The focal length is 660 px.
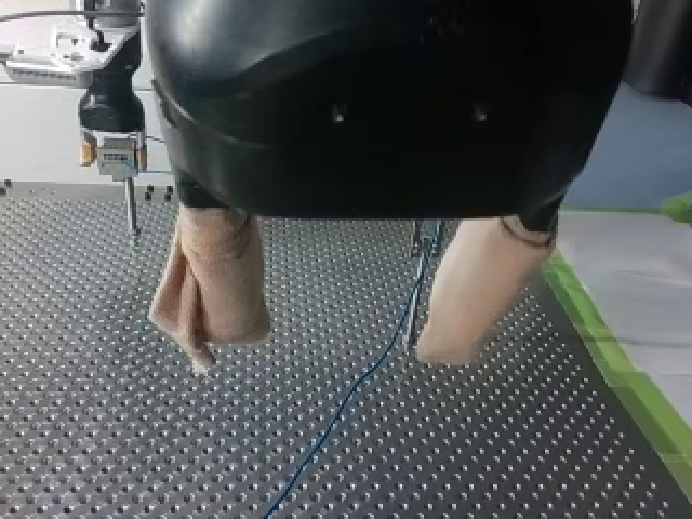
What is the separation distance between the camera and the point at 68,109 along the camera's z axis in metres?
1.344

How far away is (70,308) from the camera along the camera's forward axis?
0.723m

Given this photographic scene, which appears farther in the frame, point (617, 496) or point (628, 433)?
point (628, 433)

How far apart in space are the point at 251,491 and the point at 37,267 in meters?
0.442

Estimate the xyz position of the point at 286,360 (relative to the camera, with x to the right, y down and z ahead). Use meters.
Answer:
(-0.061, 0.104, 0.674)

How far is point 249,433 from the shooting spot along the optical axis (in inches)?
22.72

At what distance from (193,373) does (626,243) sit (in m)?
0.687

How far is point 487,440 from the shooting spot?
59.9 cm

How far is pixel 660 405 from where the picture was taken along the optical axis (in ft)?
2.190

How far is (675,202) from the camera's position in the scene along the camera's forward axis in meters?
1.150

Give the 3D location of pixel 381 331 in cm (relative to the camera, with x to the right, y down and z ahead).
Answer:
(4.0, 8.1, 73.4)

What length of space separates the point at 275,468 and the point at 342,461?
2.27 inches

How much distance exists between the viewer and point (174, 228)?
913 mm

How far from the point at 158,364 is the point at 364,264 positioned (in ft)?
1.048

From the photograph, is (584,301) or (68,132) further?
(68,132)

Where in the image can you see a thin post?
(418,290)

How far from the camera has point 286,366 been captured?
2.180 feet
